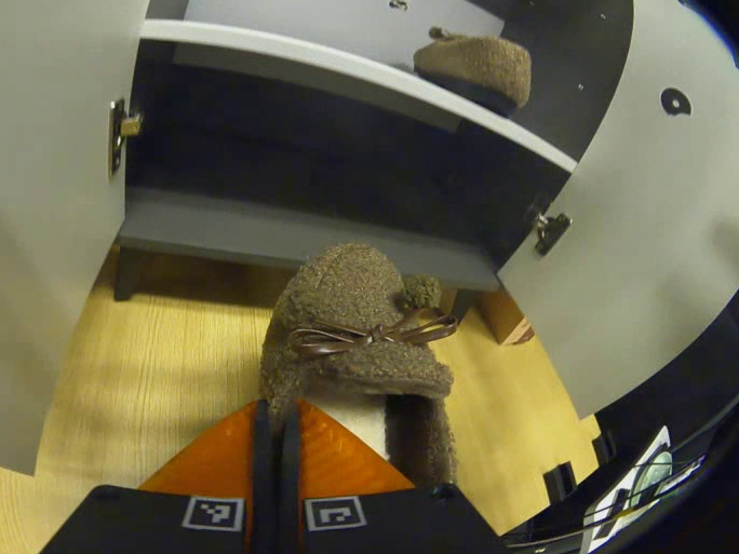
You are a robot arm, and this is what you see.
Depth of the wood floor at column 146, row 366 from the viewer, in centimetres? 28.8 centimetres
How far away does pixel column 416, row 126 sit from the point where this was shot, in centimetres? 54.4 centimetres
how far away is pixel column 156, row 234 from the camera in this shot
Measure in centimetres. 26.1 centimetres
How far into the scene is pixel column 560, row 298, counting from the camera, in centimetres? 36.7 centimetres
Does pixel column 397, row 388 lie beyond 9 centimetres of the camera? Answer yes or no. yes
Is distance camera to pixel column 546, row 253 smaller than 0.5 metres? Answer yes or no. yes
